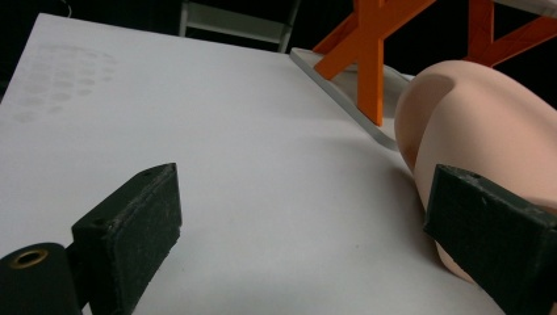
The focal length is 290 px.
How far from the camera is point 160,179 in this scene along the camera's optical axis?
0.081 metres

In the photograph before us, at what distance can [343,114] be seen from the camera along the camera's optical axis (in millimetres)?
337

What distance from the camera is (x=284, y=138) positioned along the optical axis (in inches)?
10.05

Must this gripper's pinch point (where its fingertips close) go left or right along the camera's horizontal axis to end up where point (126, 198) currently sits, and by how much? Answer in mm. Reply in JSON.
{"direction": "left", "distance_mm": 47}

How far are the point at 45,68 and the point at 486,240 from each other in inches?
12.04

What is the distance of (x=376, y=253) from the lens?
0.179 meters

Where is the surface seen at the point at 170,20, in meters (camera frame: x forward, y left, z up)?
(1.942, 0.742, 0.943)

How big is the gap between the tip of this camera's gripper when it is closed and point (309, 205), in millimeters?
87

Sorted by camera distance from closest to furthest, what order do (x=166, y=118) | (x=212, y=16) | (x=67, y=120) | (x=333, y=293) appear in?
(x=333, y=293)
(x=67, y=120)
(x=166, y=118)
(x=212, y=16)

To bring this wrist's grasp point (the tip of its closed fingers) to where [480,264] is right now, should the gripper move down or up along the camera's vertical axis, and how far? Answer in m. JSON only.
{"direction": "down", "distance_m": 0.022}

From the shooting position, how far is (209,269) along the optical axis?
139mm

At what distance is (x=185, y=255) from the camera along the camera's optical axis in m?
0.142

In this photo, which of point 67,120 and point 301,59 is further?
point 301,59

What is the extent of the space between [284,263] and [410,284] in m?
0.078

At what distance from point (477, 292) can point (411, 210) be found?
0.067 m

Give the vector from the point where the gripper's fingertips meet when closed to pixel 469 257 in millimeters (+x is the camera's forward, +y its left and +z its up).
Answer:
(-31, -46, -22)

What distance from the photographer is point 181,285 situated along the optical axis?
0.129 m

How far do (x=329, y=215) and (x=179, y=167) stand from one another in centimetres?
10.5

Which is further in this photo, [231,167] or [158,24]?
[158,24]

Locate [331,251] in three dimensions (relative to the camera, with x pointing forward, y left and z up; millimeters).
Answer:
(170, -32, -56)

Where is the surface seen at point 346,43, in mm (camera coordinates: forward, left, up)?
(343, -82, 137)

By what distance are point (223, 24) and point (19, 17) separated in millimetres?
1124

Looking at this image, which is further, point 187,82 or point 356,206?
point 187,82

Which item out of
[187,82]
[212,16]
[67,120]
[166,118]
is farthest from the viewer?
[212,16]

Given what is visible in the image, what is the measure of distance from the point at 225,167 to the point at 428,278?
15.0cm

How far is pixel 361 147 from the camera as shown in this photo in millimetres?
286

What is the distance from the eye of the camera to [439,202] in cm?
9.3
